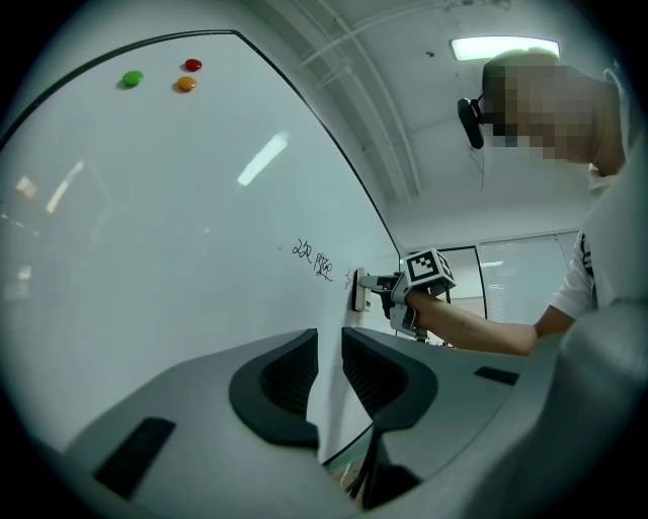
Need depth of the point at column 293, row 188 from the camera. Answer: 25.4 centimeters
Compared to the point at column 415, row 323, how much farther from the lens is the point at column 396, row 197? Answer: 221.8 centimeters
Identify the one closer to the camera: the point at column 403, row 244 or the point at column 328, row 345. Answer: the point at column 328, row 345
